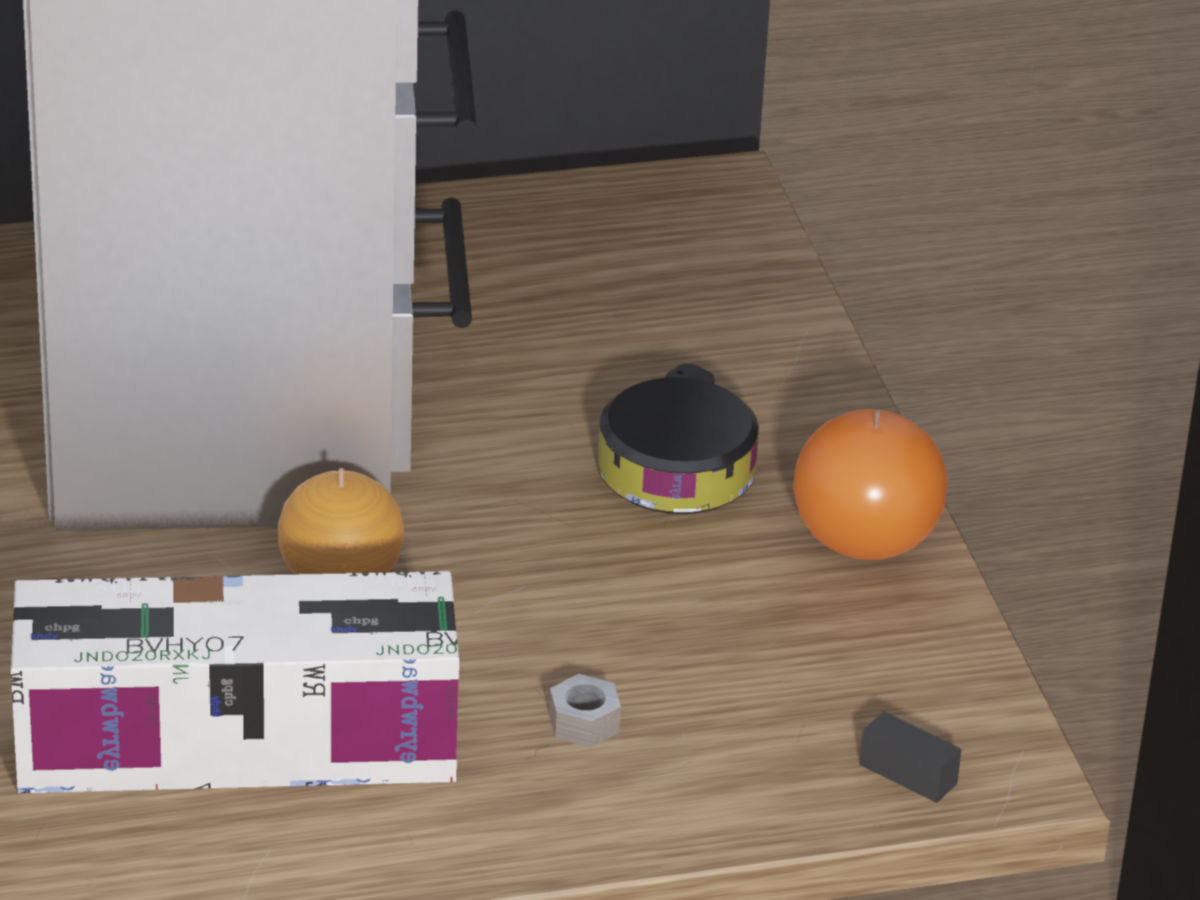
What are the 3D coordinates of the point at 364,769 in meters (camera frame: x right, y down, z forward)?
(-0.114, 0.154, 1.975)

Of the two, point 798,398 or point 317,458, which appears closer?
point 317,458

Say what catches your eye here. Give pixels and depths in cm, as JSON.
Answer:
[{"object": "can", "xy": [678, 445], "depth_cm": 215.8}, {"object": "block", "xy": [910, 756], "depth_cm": 198.3}]

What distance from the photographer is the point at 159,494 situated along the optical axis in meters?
2.126

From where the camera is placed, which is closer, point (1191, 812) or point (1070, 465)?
point (1191, 812)

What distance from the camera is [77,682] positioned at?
192.8 centimetres

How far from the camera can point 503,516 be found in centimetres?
216.0

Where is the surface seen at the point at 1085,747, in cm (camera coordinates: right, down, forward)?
(37.8, 23.1, 317.8)

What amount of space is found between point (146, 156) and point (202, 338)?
0.367ft

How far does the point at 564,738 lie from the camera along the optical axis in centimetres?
201.3

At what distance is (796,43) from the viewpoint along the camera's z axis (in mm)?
4032

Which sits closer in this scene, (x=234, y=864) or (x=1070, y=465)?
(x=234, y=864)

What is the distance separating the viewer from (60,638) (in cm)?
194.0

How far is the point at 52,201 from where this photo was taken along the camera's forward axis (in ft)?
6.610

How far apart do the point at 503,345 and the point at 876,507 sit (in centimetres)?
28.9

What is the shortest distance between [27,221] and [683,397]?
0.460m

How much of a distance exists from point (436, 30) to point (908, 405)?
1404 mm

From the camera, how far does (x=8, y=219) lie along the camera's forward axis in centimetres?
241.9
